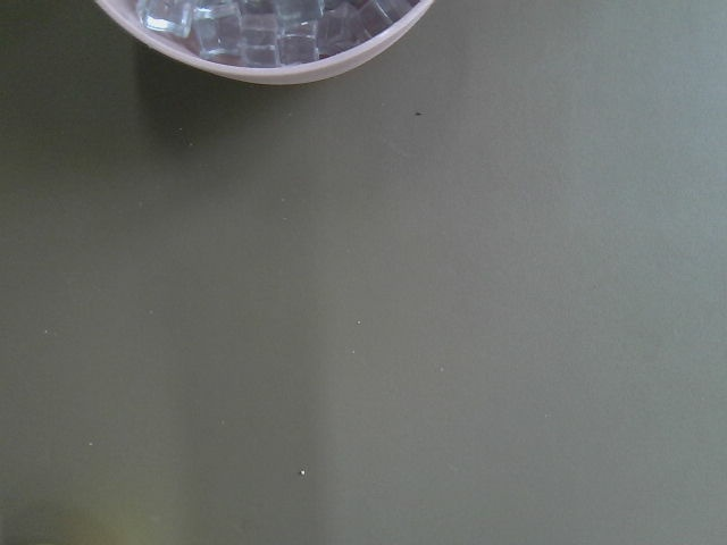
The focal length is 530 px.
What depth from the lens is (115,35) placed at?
32.6cm

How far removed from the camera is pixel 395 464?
33.3 centimetres

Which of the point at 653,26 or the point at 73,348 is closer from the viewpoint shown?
the point at 653,26

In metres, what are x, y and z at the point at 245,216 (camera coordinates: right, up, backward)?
(-0.075, 0.034, -0.329)

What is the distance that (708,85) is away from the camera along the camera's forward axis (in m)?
0.315

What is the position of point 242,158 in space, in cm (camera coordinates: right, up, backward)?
(-7.6, 7.0, -32.7)

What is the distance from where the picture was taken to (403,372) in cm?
33.0

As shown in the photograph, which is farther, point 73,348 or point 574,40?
point 73,348

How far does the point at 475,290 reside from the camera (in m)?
0.326

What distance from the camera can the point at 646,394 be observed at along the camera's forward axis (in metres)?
0.325

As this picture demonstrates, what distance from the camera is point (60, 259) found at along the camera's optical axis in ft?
1.097

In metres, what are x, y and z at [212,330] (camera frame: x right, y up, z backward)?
(-0.096, -0.038, -0.333)

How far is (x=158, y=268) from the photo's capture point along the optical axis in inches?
13.10

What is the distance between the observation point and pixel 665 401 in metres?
0.325

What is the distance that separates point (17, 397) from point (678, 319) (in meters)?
0.422

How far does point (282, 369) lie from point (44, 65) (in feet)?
0.797

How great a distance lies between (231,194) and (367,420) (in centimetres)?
16.6

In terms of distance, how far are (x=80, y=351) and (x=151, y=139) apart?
0.470ft

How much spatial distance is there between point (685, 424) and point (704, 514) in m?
0.060

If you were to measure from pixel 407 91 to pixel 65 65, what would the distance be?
0.215 m
